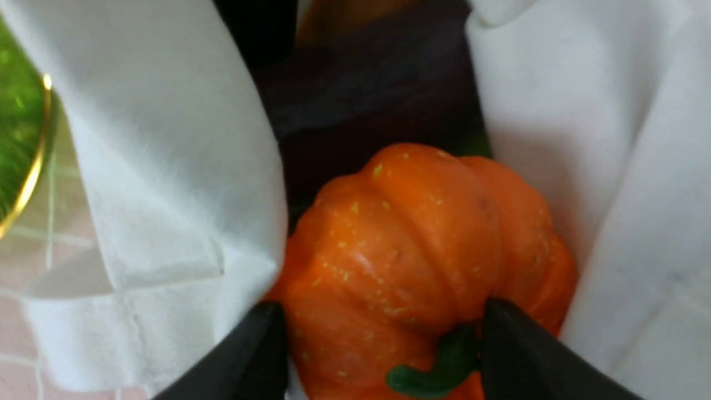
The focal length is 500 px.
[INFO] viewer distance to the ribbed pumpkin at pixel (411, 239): 0.107 metres.
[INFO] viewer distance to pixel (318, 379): 0.110 metres.
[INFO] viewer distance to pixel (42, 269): 0.282 metres.
